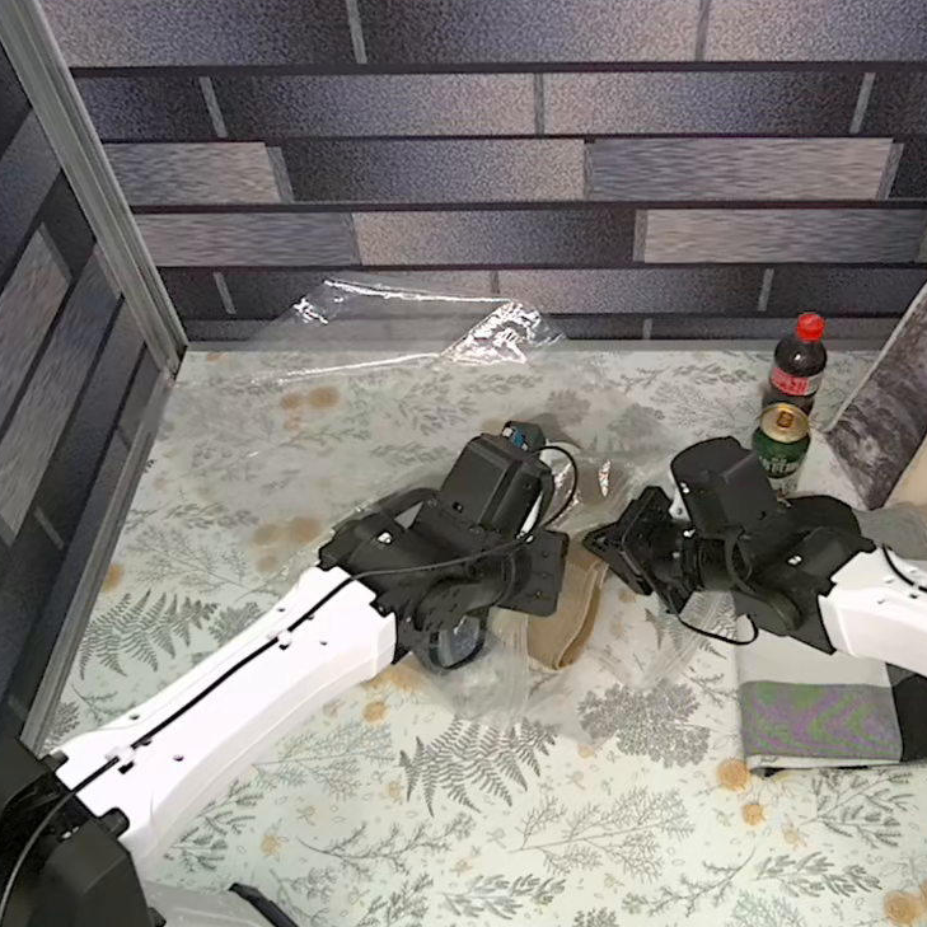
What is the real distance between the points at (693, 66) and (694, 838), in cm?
77.5
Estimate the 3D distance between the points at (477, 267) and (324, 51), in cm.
32.0
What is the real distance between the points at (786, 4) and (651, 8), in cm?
13.6
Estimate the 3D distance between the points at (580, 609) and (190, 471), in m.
0.551
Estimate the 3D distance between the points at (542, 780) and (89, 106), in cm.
85.3
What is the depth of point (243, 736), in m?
0.479
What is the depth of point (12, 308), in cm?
92.9
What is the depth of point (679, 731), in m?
0.904
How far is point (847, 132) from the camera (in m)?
1.045
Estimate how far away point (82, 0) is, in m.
0.913
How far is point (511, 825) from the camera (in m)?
0.847
